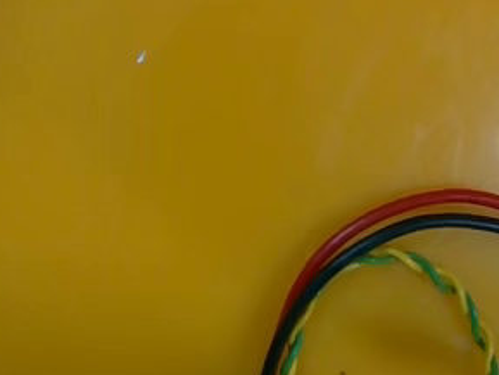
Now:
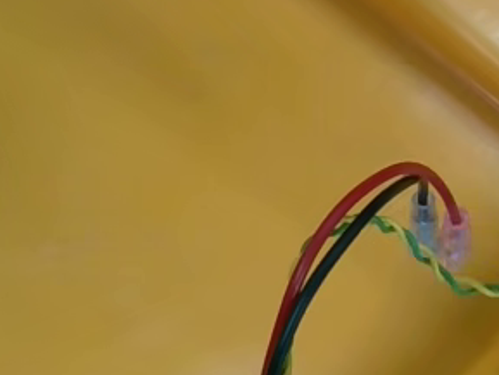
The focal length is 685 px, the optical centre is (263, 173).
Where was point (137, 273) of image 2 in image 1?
out of view
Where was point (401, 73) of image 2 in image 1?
out of view
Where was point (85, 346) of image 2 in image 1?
out of view
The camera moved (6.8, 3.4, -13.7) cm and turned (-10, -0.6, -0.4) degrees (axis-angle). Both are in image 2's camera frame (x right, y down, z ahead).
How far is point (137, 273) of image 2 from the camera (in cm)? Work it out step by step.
In image 1: out of view, so can't triangulate
Depth: about 25.8 cm
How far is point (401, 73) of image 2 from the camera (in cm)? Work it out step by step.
In image 1: out of view, so can't triangulate
Depth: about 23.8 cm
